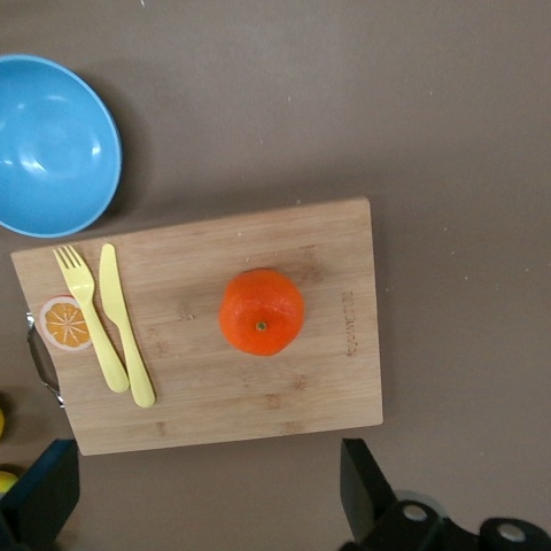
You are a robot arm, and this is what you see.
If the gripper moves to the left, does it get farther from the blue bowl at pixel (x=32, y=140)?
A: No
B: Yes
A
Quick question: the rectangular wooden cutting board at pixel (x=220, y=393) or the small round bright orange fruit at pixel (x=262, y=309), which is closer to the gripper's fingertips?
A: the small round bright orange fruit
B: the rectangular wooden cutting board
A
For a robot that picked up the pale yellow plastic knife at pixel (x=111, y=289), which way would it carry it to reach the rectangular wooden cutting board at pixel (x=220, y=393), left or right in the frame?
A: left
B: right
B
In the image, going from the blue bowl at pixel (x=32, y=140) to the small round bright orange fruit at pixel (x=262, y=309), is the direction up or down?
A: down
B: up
A
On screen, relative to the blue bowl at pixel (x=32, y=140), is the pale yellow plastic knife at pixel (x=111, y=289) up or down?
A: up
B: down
B
